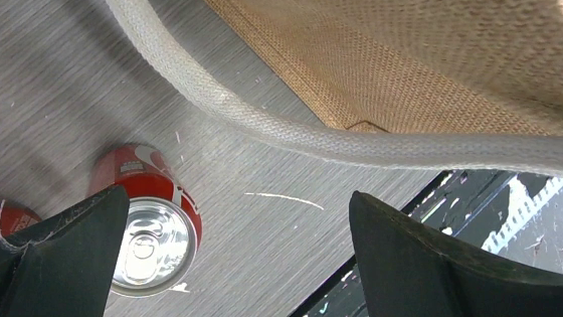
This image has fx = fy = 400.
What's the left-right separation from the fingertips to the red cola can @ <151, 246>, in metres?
0.044 m to the left.
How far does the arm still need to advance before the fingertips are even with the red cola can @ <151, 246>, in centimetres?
About 0.6 cm, forward only.
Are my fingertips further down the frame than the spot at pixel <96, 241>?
No.
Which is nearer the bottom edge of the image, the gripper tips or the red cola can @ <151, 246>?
The red cola can @ <151, 246> is closer to the bottom edge than the gripper tips.
